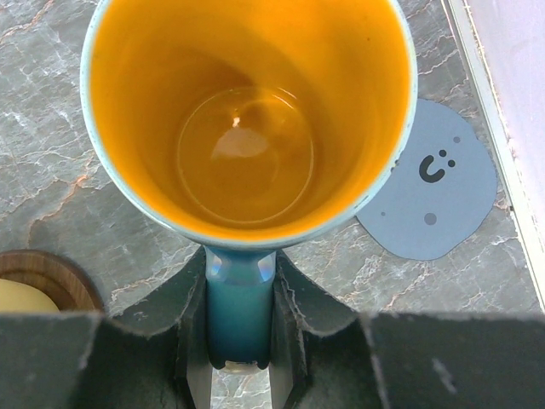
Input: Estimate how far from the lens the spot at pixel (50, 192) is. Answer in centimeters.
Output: 19.7 centimeters
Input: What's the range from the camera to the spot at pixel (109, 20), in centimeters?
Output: 8.8 centimeters
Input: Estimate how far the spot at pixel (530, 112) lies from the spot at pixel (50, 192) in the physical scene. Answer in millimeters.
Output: 296 millimeters
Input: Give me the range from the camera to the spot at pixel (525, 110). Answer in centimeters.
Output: 24.6 centimeters
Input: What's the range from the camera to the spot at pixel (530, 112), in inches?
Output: 9.6 inches
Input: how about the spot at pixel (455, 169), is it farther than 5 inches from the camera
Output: yes
